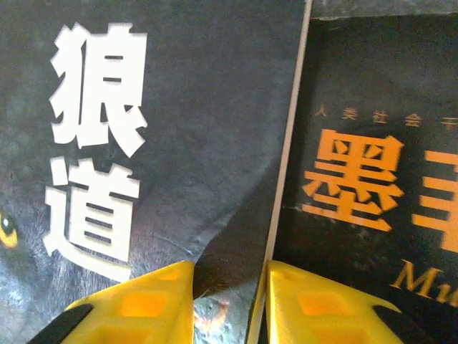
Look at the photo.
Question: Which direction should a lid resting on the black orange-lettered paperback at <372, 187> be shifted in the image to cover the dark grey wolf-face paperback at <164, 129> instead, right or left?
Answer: Left.

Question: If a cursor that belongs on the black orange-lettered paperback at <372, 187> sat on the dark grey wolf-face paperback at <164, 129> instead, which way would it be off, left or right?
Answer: Left.

